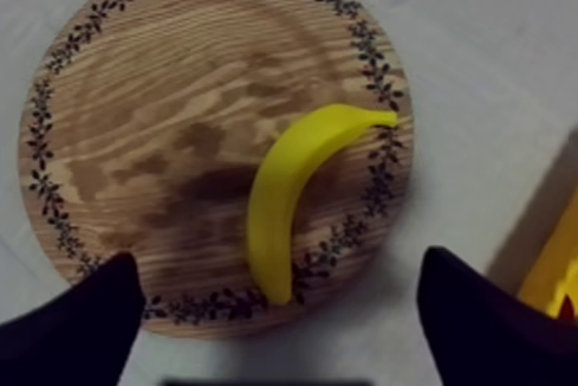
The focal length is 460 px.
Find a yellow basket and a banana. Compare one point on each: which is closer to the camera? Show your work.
Yellow basket: pixel (547, 284), depth ≈ 23.0 cm
Banana: pixel (336, 123), depth ≈ 29.7 cm
Depths: 23.0 < 29.7
Answer: yellow basket
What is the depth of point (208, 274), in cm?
29.9
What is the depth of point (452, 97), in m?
0.34
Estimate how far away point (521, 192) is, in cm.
32.1
